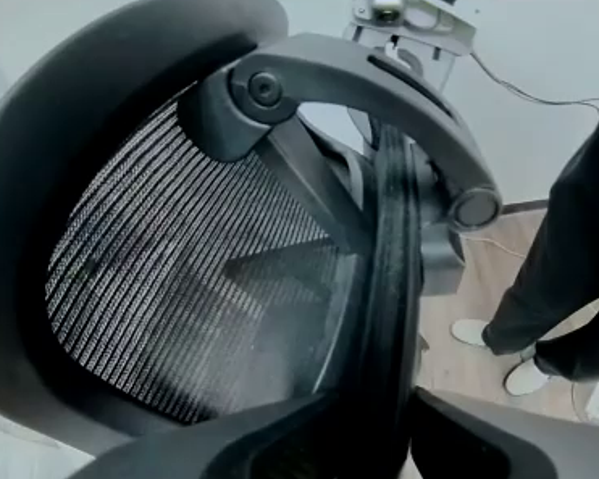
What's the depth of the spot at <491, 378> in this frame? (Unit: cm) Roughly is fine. approx. 67 cm
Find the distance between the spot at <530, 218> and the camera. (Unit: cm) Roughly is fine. approx. 107 cm
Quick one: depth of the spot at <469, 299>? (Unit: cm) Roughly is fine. approx. 96 cm
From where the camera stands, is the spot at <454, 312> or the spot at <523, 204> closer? the spot at <454, 312>
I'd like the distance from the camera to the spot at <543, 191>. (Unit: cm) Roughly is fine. approx. 104 cm
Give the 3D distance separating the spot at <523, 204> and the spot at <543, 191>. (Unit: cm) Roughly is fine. approx. 16 cm
